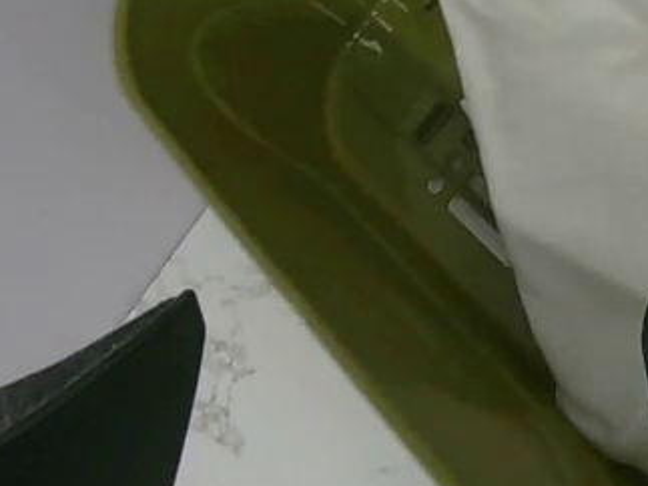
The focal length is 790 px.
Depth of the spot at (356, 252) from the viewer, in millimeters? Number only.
350
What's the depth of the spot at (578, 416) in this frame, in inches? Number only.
13.0
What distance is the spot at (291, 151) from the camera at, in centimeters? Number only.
40.8
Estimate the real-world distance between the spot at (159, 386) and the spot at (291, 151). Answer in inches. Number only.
11.2
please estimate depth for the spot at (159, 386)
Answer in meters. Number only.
0.133
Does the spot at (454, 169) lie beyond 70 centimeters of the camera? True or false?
false
